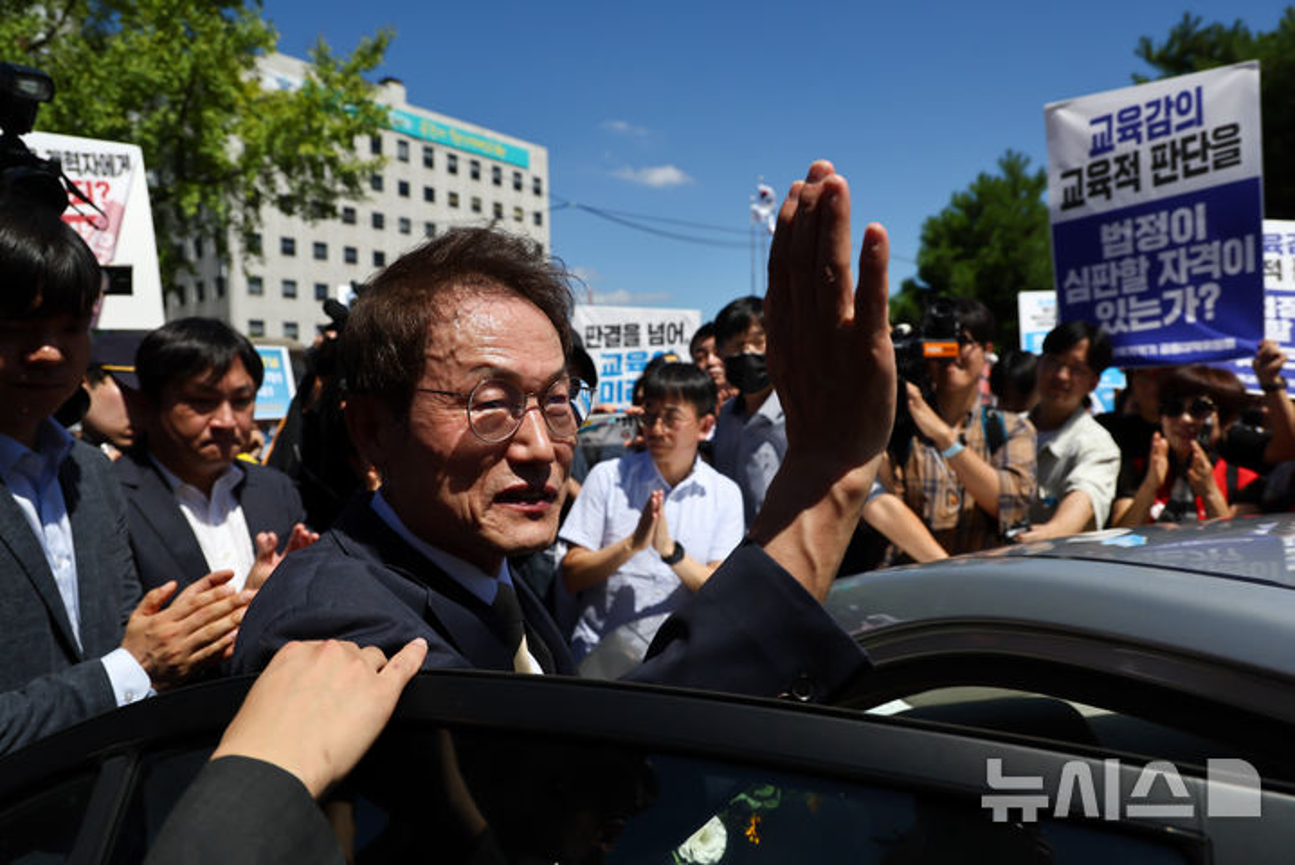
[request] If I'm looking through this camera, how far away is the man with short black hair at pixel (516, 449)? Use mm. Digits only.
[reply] 910
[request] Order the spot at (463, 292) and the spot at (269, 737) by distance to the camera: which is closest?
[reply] spot at (269, 737)
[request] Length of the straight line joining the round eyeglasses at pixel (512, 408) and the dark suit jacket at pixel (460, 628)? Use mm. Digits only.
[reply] 165
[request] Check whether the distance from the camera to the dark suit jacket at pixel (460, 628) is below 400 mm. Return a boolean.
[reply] false
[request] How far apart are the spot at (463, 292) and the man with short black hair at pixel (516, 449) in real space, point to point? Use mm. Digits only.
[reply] 127
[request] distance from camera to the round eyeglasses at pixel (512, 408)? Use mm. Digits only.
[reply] 910
